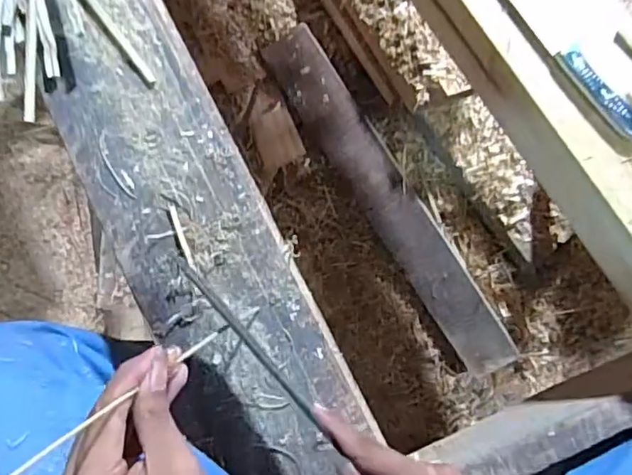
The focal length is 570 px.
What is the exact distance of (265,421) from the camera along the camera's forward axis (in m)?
0.467

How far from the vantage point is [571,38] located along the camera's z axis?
1.603 ft

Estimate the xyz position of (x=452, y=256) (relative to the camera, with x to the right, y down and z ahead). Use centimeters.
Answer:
(21.0, 2.9, 87.2)

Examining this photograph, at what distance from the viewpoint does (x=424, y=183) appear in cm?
89.4

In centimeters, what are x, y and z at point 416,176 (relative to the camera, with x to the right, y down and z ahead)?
(15.8, -9.6, 89.5)

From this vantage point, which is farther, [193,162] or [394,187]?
[394,187]

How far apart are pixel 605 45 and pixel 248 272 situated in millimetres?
366

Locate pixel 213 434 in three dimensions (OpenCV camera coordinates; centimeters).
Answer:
(-8.4, 16.2, 46.7)

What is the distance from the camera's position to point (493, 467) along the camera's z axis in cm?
51.4

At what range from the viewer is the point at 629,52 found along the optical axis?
0.495 m

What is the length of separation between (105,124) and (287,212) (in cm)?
46.0

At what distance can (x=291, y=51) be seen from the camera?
0.880 m

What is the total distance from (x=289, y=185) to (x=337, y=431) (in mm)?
605

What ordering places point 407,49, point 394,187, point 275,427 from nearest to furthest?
point 275,427, point 407,49, point 394,187

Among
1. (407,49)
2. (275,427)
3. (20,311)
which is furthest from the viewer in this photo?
(20,311)

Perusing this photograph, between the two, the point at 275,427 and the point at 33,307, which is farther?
the point at 33,307

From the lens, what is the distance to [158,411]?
0.313 metres

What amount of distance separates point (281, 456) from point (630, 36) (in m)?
0.464

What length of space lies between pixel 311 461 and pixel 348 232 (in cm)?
50.2

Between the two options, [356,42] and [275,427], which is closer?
[275,427]

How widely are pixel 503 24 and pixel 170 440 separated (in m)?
0.427

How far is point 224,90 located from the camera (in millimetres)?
943

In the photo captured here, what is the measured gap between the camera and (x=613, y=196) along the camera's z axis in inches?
18.69
